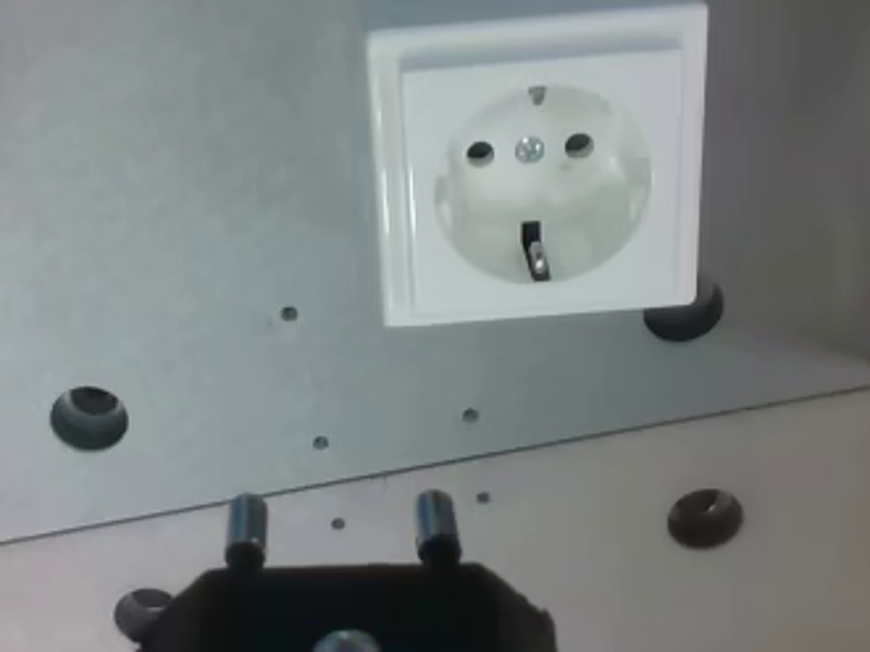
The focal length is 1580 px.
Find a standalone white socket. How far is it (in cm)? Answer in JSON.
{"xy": [542, 67], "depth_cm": 28.1}
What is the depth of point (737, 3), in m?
0.329
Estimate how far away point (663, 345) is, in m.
0.369
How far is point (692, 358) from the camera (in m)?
0.370
